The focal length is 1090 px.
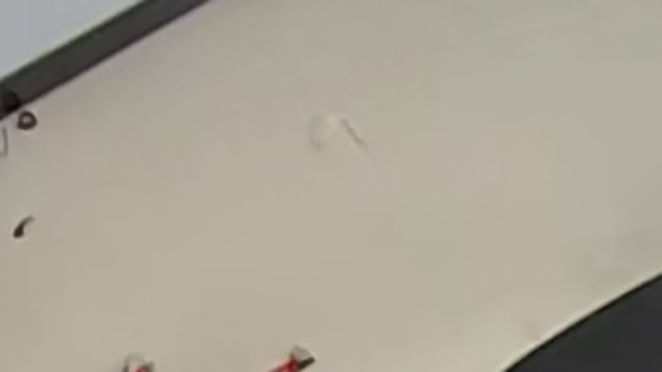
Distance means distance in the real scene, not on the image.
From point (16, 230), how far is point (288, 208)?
11.95 inches

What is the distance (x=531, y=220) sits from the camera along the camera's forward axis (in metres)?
1.34

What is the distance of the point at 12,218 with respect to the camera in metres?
1.05

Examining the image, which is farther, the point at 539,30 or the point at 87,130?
the point at 539,30

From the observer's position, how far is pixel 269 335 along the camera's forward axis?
4.222 feet

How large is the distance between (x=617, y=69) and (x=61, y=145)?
2.449ft

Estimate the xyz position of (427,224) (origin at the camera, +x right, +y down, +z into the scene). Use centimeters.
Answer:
(10.4, 4.2, 120.6)

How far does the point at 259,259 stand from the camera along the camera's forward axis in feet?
4.10

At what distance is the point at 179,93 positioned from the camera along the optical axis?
1.11 metres

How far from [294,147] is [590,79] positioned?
0.52 m

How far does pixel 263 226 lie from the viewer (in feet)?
4.02

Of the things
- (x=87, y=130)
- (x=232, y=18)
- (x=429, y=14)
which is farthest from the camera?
(x=429, y=14)

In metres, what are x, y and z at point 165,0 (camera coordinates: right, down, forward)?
(-0.170, -0.189, 1.133)

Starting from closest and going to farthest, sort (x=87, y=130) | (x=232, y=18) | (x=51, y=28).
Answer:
(x=51, y=28) < (x=87, y=130) < (x=232, y=18)

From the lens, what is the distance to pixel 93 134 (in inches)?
43.60

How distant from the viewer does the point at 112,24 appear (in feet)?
3.55

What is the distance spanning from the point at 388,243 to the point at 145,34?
1.118 feet

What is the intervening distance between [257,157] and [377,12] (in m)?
0.26

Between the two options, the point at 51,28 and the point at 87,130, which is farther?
the point at 87,130

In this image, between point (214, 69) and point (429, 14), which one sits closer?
point (214, 69)

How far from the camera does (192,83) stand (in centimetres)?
110.8

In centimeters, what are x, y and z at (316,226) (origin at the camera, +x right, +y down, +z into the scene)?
(-1.7, 4.4, 120.9)

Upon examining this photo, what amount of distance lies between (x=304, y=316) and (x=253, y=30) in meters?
0.33
